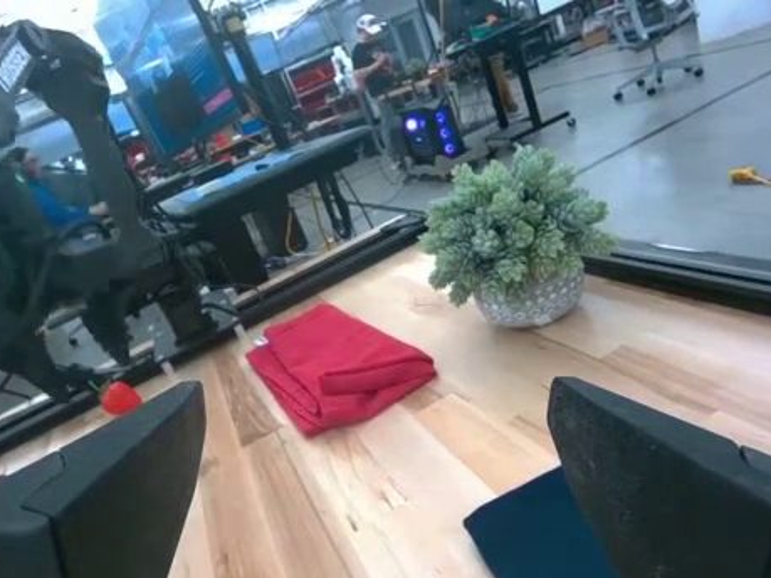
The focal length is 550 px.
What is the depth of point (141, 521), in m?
0.08
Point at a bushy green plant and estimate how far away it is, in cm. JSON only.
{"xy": [513, 234], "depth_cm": 40.4}
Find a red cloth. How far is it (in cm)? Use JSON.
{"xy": [348, 388], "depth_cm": 46.2}
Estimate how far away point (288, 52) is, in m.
4.11
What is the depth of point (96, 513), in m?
0.07
